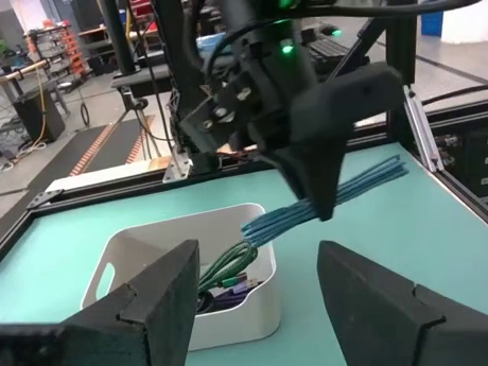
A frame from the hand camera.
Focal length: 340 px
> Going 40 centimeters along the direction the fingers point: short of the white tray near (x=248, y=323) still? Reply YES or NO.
NO.
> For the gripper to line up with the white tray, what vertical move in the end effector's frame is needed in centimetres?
19.0 centimeters down.
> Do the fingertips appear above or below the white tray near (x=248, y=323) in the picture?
Above.
